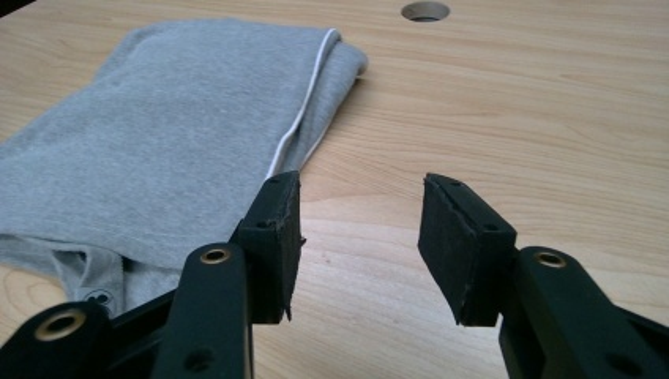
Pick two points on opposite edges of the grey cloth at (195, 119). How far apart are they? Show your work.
Physical size ~ 24.1 cm
Endpoints: (28, 267), (302, 26)
Apparent size = sqrt((302 - 28)**2 + (267 - 26)**2) = 365 px
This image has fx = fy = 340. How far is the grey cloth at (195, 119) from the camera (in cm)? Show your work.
Distance from the camera = focal length * physical size / apparent size = 340 * 24.1 / 365 = 22.4 cm
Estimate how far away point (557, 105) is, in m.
0.246
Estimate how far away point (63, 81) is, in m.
0.339
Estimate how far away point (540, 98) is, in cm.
25.2
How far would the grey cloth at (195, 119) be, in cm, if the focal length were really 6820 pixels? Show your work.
Distance from the camera = focal length * physical size / apparent size = 6820 * 24.1 / 365 = 450.3 cm
